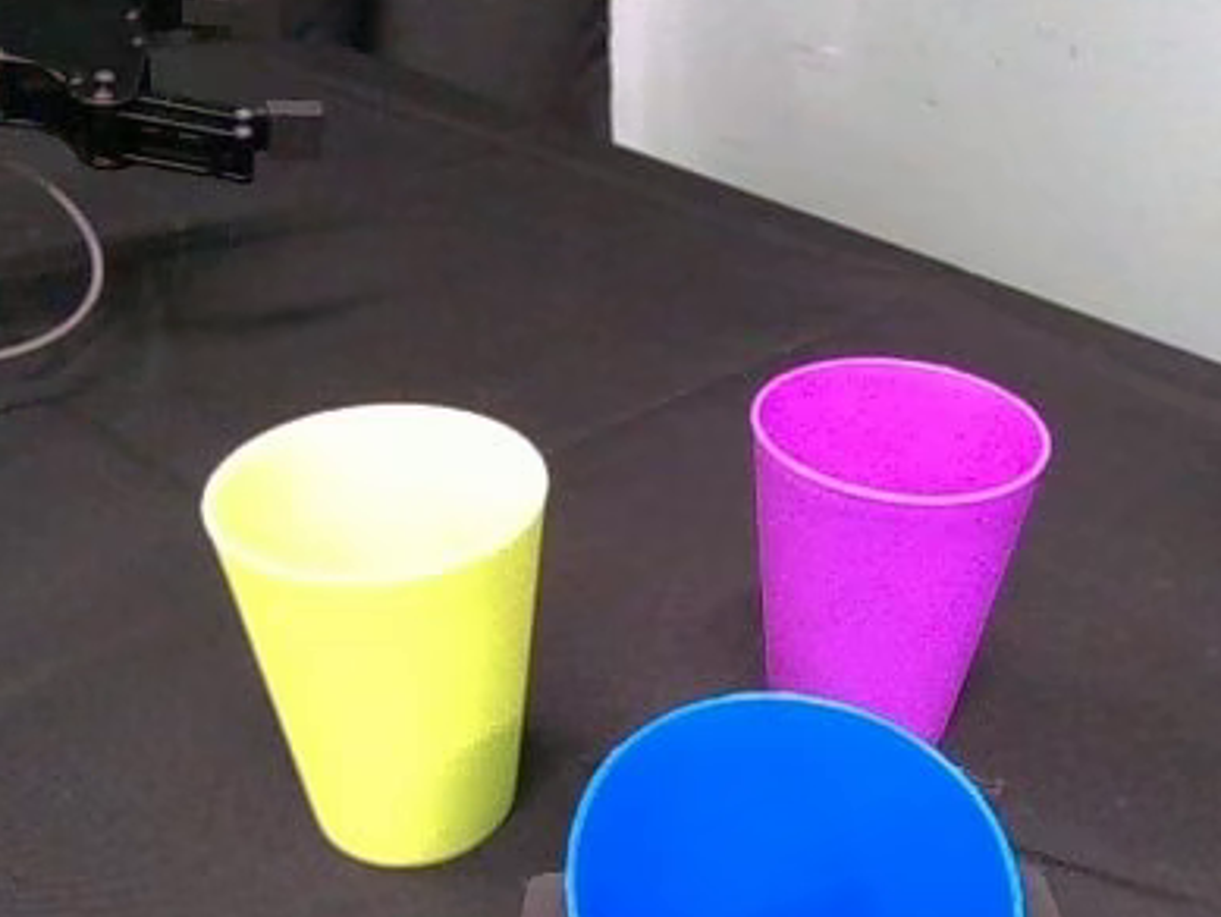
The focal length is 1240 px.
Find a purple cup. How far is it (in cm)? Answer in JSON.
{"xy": [899, 469], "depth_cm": 30.5}
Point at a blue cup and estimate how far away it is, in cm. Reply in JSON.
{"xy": [795, 887], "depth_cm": 18.7}
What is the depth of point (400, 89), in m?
0.775
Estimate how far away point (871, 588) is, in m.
0.255
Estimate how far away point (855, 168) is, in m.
0.924
